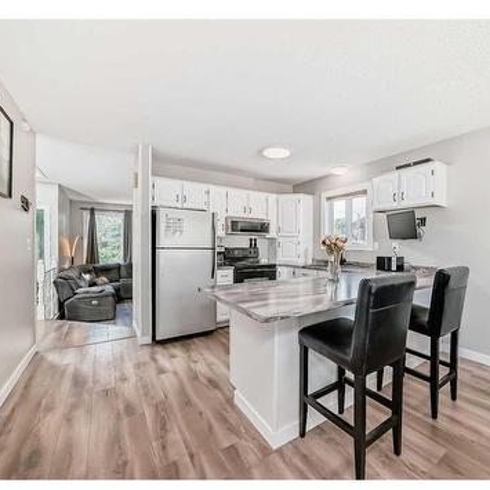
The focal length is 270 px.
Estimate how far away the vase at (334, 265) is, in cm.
243.9
